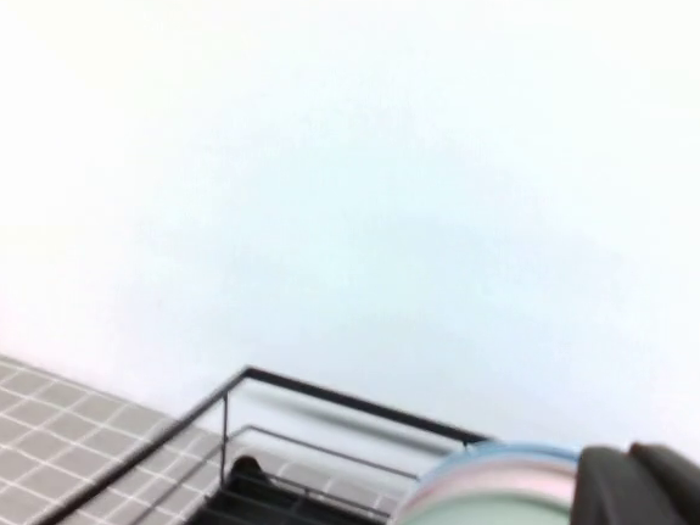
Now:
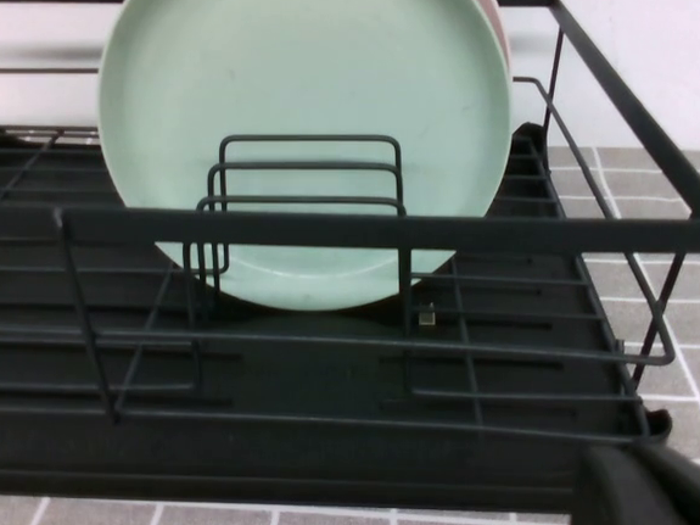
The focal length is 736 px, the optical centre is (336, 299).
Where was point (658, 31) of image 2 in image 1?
out of view
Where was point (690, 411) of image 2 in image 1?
out of view
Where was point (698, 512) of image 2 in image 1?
on the gripper
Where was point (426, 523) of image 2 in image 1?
out of view
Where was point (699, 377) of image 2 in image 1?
out of view
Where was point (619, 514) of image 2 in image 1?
on the gripper
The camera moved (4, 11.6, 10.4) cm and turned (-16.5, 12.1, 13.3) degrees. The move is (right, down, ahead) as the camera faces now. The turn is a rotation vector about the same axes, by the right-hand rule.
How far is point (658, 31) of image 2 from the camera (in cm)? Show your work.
In image 1: out of view, so can't triangulate
Estimated depth ≈ 55.1 cm
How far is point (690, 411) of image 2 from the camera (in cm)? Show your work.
In image 1: out of view, so can't triangulate
Estimated depth ≈ 38.3 cm
